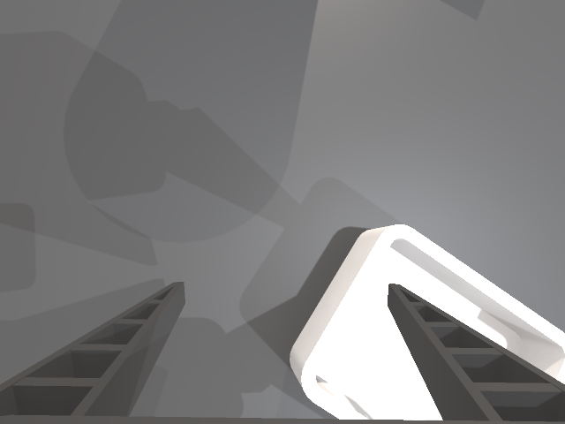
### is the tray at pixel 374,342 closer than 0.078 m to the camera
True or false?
false

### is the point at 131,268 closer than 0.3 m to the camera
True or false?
true

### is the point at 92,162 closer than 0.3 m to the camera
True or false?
true

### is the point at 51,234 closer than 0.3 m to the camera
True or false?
true

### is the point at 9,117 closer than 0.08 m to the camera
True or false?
false

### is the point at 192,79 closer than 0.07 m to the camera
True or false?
false

